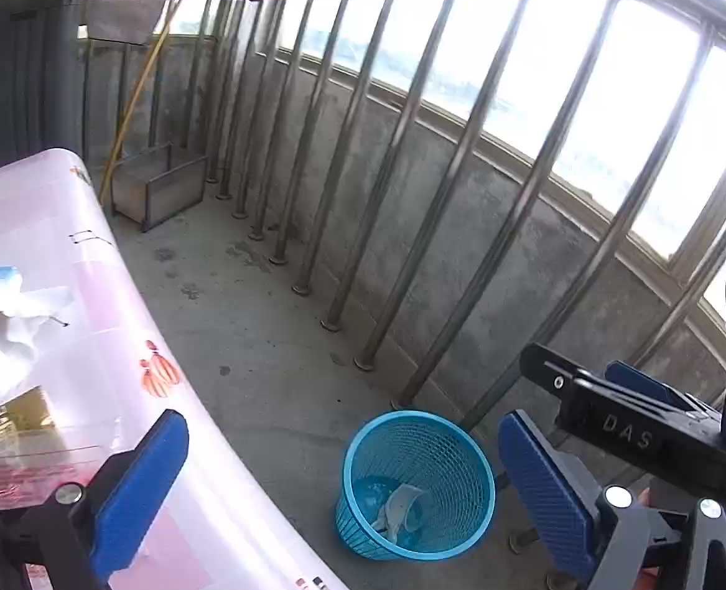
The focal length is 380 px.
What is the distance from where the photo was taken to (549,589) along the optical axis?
1.845 feet

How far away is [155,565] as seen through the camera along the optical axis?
0.144m

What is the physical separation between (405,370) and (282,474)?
1.379ft

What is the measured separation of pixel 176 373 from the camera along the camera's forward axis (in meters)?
0.251

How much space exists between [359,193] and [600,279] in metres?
0.592

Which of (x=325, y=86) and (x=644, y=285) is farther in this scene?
(x=325, y=86)

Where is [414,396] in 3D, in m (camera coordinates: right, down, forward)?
(0.115, 0.225, 0.825)

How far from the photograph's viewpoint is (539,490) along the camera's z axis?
0.077 m

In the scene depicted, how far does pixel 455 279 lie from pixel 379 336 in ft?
0.699

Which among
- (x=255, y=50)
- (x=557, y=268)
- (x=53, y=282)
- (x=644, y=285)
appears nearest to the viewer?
(x=53, y=282)

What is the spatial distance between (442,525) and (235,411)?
0.446 metres

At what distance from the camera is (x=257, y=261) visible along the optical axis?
109.4 cm

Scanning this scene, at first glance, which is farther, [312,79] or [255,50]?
[255,50]

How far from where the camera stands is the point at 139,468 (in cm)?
6.9

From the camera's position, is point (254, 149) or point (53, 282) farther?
point (254, 149)

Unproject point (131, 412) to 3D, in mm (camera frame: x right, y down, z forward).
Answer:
(-150, 75, 207)

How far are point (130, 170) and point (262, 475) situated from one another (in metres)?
1.045

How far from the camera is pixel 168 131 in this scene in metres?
1.344

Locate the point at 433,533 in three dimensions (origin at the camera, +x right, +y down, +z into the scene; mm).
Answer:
(126, 399, 548)

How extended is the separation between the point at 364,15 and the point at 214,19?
0.848 meters

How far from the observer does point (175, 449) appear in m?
0.090

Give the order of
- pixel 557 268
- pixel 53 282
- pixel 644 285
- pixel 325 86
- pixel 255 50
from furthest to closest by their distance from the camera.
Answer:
pixel 255 50, pixel 325 86, pixel 557 268, pixel 644 285, pixel 53 282

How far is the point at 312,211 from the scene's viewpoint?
1.041 metres
